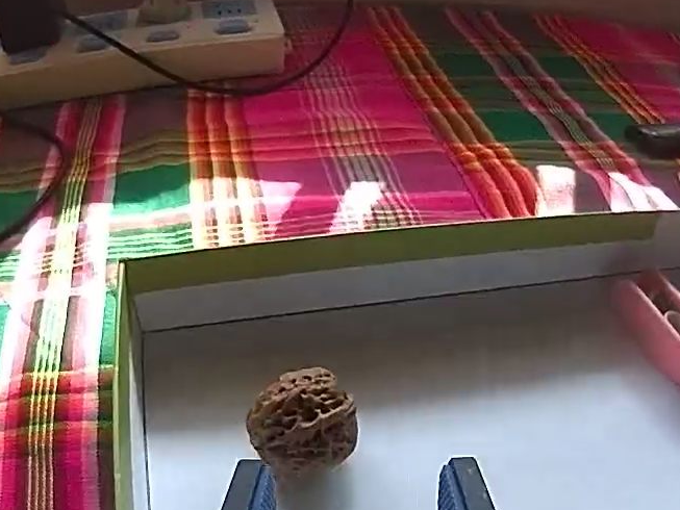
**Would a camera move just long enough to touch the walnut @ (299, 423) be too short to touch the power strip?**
yes

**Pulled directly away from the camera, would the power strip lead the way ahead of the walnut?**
yes

